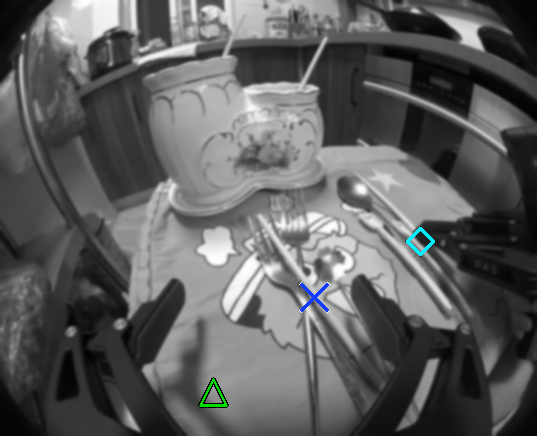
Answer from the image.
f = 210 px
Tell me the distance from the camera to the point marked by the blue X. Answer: It's about 12.8 centimetres away.
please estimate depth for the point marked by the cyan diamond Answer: I'd say 16.3 centimetres.
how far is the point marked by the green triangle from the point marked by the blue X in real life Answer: Around 9.3 centimetres, point to point.
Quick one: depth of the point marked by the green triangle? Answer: Around 9.4 centimetres.
